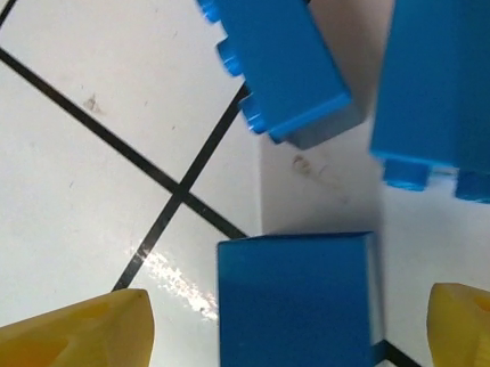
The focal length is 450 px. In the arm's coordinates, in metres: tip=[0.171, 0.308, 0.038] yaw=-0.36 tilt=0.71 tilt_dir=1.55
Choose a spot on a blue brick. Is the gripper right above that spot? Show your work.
Blue brick: pixel (295, 323)
Going straight down, the gripper lands at: (287, 311)
Error right in the image ≈ 0.002 m
Error up in the image ≈ -0.002 m
Image right, in the arm's axes = (cos(yaw), sin(yaw)) = (cos(-0.36), sin(-0.36)) = (0.936, -0.352)
Image up, in the arm's axes = (-sin(yaw), cos(yaw)) = (0.352, 0.936)
Move = error right × image right + error up × image up = 0.002 × (0.936, -0.352) + (-0.002) × (0.352, 0.936) = (0.001, -0.003) m
Goal = tip + move = (0.171, 0.308) + (0.001, -0.003) = (0.172, 0.305) m
Length of the move = √(0.001² + (-0.003)²) = 0.003 m
Lined up (within 0.02 m)? 0.003 < 0.02, so yes
